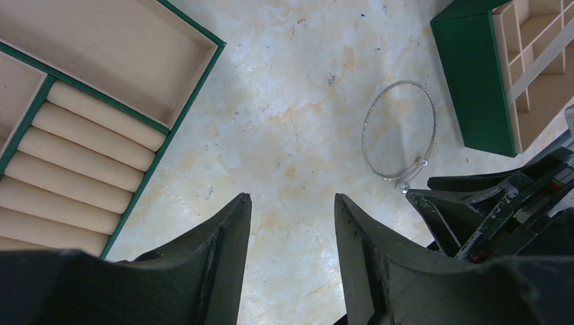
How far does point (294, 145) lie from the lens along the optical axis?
256 mm

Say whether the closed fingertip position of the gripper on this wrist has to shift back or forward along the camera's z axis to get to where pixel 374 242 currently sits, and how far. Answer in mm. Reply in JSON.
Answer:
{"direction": "back", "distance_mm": 65}

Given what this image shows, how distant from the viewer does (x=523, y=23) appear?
353mm

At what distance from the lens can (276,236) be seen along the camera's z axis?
273 millimetres

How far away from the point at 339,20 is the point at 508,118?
20.5 cm

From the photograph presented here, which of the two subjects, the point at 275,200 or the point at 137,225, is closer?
the point at 137,225

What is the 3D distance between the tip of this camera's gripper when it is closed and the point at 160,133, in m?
0.098

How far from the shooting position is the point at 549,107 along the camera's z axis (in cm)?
34.7

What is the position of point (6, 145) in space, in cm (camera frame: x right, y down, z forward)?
(-14.8, -0.9, 15.1)

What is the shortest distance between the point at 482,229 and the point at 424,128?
0.144 metres

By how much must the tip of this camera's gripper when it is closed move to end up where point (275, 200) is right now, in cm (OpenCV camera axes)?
(-1.5, 1.5, 11.3)

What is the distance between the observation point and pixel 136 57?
0.182 m

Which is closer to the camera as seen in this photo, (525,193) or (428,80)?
(525,193)

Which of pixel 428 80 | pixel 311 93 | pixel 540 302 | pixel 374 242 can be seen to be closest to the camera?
pixel 540 302

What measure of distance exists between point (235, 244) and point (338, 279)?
0.255 m

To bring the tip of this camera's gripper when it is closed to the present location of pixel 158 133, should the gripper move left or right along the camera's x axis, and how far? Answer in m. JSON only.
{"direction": "left", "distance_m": 0.084}

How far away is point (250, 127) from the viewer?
9.19 inches

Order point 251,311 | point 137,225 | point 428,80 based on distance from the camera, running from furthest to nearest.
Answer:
point 428,80
point 251,311
point 137,225

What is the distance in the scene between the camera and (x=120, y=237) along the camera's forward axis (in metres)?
0.210

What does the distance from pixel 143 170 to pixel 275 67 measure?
0.401ft

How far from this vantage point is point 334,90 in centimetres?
26.0

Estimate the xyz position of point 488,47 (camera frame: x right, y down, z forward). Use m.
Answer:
(0.180, -0.105, 0.264)

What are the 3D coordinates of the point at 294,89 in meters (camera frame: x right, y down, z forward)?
(0.002, -0.060, 0.242)

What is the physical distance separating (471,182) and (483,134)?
101 millimetres

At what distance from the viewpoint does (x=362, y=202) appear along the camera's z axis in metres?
0.314

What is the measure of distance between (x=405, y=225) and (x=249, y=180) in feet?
0.717

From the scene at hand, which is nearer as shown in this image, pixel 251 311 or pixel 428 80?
pixel 251 311
